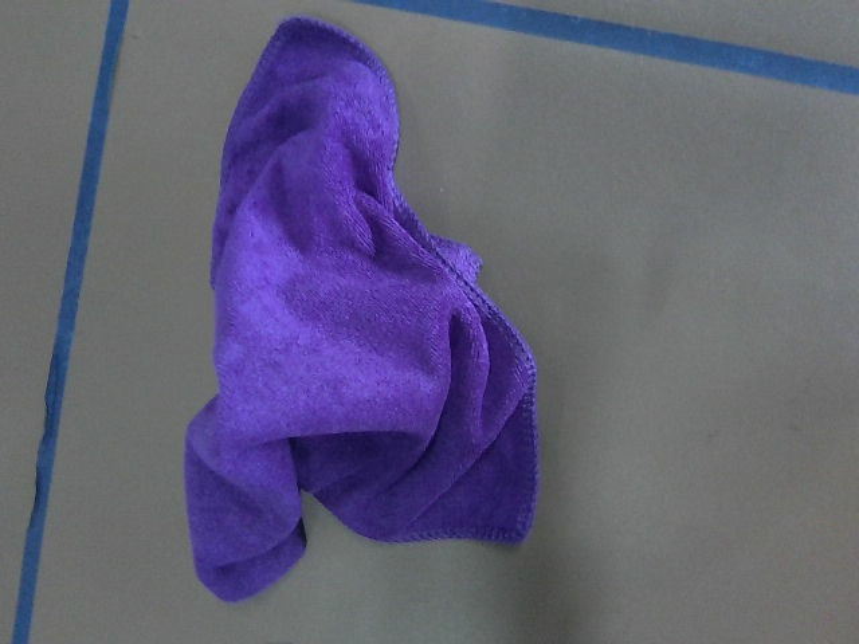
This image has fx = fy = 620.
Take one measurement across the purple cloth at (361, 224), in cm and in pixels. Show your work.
True size ≈ 21.8 cm
Edges: (361, 43), (361, 533)
Apparent size = 533 - 43 = 490 px
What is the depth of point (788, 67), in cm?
24.2
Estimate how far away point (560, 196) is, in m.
0.26
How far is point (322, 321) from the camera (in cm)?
23.6
